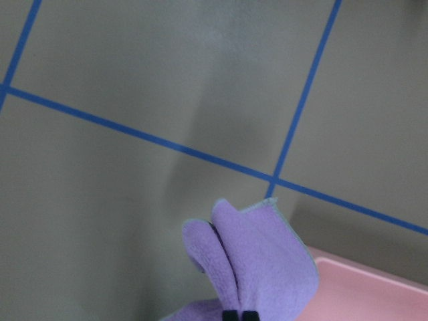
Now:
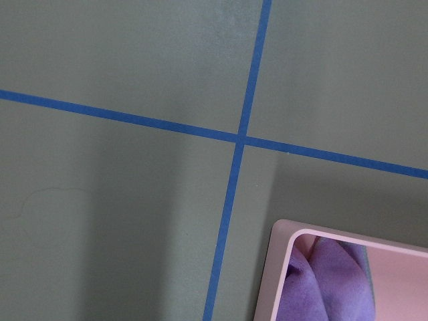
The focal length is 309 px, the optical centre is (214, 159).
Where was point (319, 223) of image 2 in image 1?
[319, 248]
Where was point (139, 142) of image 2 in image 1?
[199, 172]
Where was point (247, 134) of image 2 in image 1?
[279, 177]
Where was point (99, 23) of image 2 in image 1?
[181, 75]
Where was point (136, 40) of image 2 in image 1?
[208, 93]
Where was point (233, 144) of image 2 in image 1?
[268, 182]
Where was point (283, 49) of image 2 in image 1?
[314, 117]
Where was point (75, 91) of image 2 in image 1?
[155, 125]
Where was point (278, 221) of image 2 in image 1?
hidden
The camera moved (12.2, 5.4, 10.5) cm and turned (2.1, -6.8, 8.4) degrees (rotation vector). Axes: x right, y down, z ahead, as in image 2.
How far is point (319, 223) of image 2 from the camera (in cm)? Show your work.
In image 1: (319, 248)
Lens distortion: small
With the camera's turn undone = (319, 248) rotated by (-2.1, 6.8, -8.4) degrees = (377, 245)
Parallax in x = 377 − 319 = 58 px
Pixels from centre = 377 − 214 = 163 px
Depth = (focal length × move right − pixels from centre × move ahead) / parallax = (309 × 12.2 − 163 × 10.5) / 58 = (3769.8 − 1711.5) / 58 = 2058.3 / 58 = 35.5 cm
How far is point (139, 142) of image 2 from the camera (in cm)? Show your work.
In image 1: (199, 172)
Lens distortion: small
With the camera's turn undone = (199, 172) rotated by (-2.1, 6.8, -8.4) degrees = (239, 183)
Parallax in x = 239 − 139 = 100 px
Pixels from centre = 239 − 214 = 25 px
Depth = (focal length × move right − pixels from centre × move ahead) / parallax = (309 × 12.2 − 25 × 10.5) / 100 = (3769.8 − 262.5) / 100 = 3507.3 / 100 = 35.1 cm
